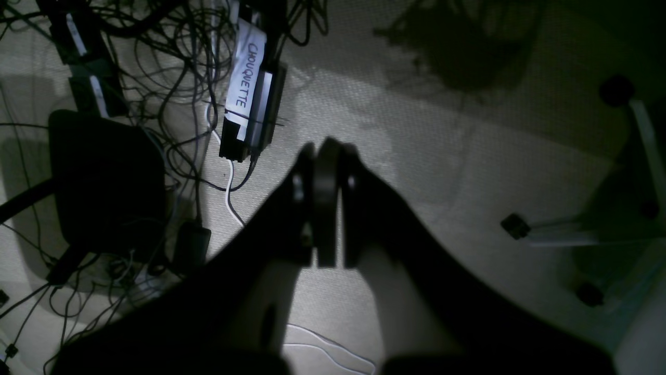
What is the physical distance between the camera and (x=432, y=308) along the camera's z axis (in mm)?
51

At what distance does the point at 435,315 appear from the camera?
5.0 cm
